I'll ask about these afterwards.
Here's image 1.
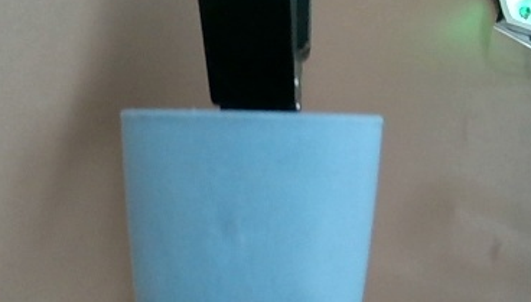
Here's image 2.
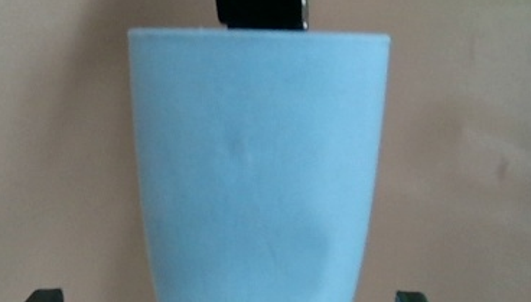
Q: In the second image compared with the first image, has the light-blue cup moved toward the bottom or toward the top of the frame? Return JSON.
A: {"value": "toward the top"}
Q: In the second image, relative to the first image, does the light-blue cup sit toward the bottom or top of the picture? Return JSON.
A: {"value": "top"}
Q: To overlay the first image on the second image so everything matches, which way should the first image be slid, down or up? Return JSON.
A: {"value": "up"}
